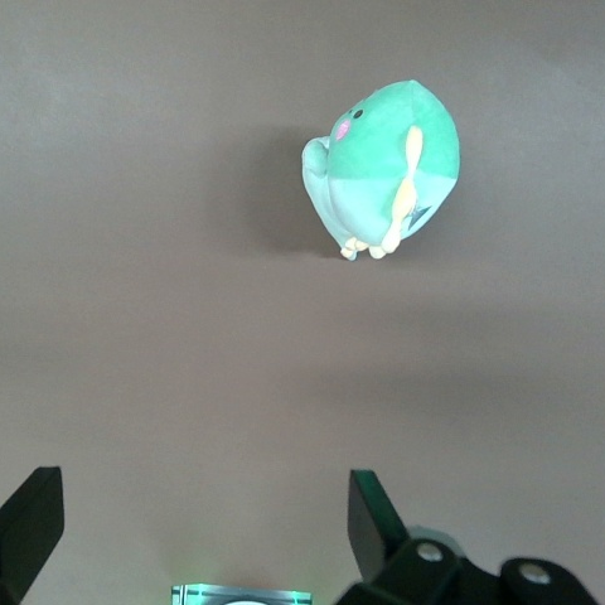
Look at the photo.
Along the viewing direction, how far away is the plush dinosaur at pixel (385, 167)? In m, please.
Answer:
about 0.362 m
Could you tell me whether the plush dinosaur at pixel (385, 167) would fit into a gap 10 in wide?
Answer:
yes
